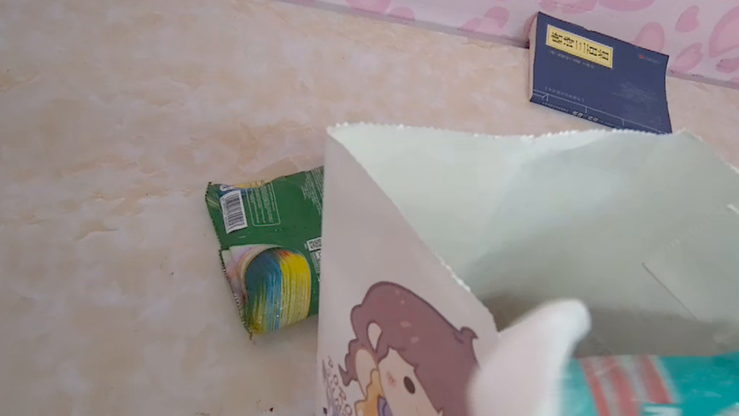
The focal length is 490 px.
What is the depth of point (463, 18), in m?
0.613
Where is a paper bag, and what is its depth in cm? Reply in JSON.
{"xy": [734, 255], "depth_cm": 17.0}
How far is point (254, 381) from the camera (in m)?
0.351
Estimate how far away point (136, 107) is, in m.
0.427
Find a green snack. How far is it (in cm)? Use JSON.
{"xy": [266, 218], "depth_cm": 38.6}
